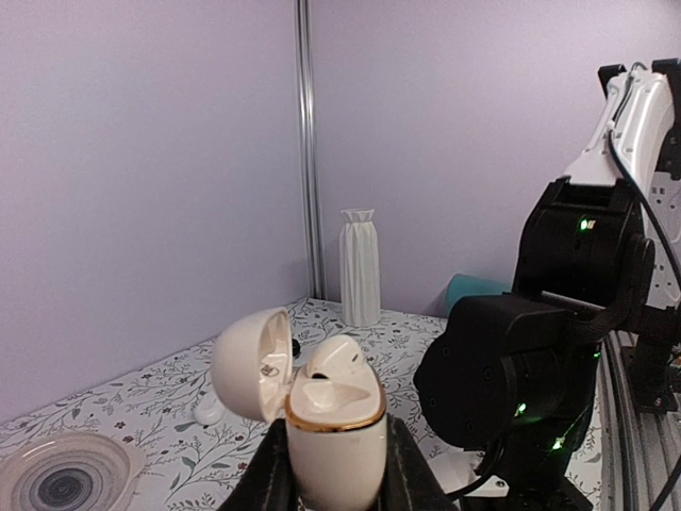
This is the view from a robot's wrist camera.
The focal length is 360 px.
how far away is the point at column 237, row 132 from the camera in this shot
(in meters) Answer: Depth: 0.74 meters.
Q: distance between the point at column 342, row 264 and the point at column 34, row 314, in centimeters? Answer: roughly 58 centimeters
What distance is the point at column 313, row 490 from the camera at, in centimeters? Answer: 6 centimeters, roughly.
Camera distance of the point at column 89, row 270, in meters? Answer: Around 0.50 meters.
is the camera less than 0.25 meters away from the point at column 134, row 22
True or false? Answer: False.
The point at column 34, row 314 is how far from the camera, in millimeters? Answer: Close to 417 millimeters.
